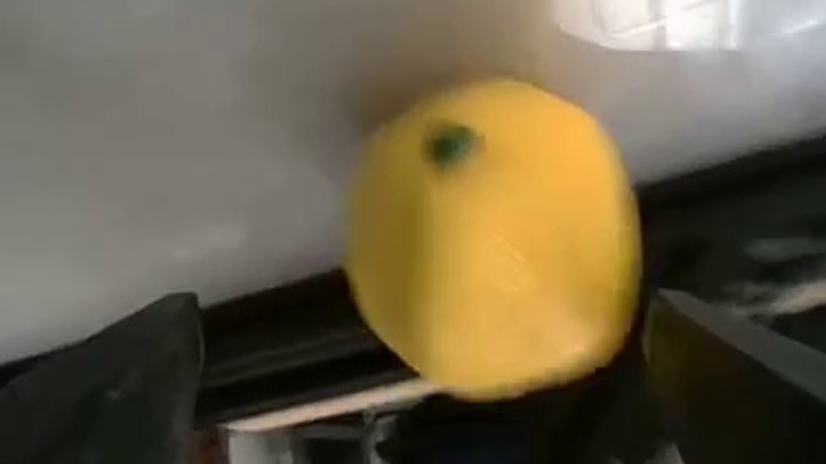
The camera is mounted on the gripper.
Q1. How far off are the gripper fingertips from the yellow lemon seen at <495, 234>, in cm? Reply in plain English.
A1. Roughly 1.8 centimeters.

